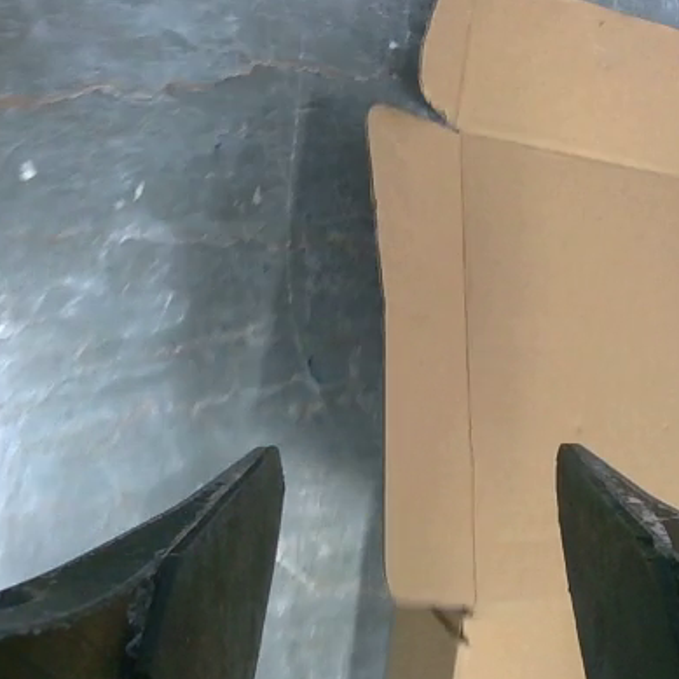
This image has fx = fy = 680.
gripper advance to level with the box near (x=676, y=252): 15.1 centimeters.
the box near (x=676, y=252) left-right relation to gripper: Right.
